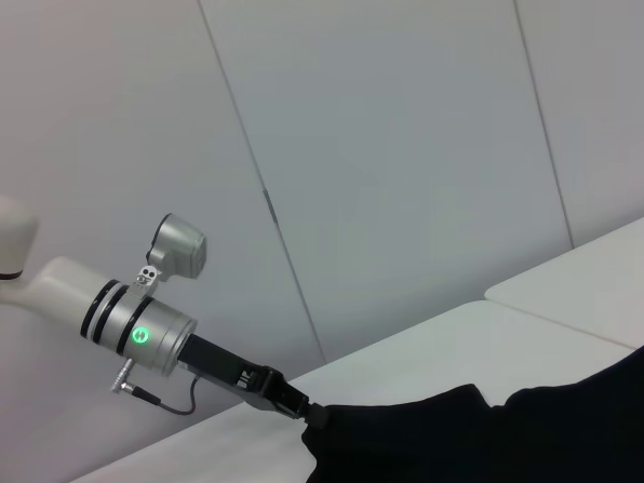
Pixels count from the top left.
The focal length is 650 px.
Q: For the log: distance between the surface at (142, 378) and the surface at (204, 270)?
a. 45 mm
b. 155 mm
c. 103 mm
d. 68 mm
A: b
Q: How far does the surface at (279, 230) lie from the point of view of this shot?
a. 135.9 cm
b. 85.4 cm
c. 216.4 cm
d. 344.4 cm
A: b
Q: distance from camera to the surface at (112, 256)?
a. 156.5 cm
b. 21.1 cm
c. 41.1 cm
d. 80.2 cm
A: d
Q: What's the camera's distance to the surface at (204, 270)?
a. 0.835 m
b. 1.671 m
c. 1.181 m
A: a
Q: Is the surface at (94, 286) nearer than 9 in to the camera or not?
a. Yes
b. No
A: b
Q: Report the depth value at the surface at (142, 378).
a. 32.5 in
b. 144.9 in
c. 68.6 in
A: a
